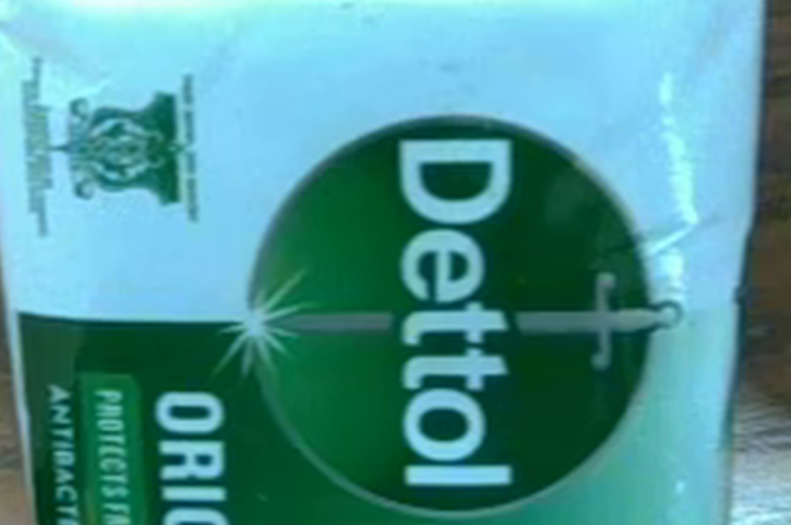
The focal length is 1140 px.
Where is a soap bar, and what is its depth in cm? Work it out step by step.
Location: (369, 141)
Endpoints: (15, 365), (733, 365)
Span in the image = 733 − 15 = 718 px
True span ≈ 5.1 cm
Depth = focal length × true span ÷ span in the image = 1140 × 5.1 ÷ 718 = 8.1 cm
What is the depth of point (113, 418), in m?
0.079
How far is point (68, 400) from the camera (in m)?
0.079
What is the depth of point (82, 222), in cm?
7.7
